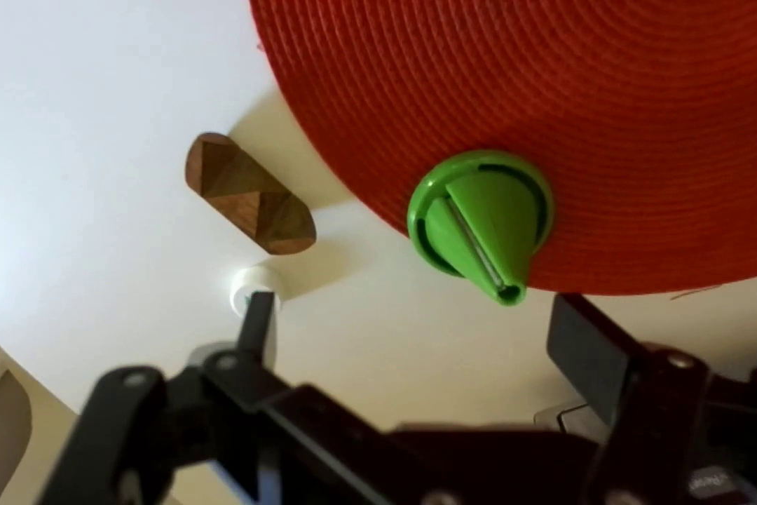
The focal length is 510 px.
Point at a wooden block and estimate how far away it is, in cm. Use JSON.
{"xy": [251, 194], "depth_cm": 24.3}
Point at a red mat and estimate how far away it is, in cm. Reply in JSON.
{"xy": [570, 90], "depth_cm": 23.0}
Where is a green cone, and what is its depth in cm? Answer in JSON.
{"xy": [494, 220], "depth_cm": 21.9}
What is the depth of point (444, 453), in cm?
8.9
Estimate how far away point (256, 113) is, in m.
0.246
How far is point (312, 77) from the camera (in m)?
0.235
